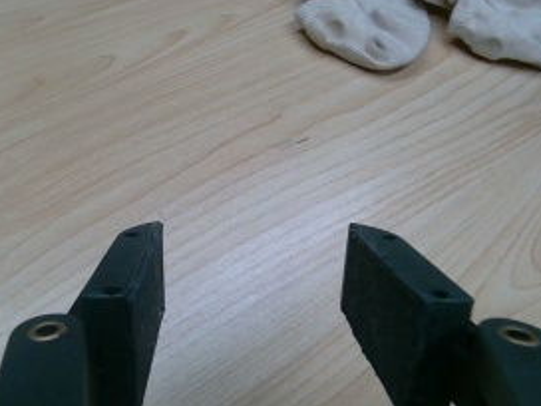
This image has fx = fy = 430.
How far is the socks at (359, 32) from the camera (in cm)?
24.8
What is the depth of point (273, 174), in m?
0.20
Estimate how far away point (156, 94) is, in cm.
23.0
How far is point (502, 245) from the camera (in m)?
0.18
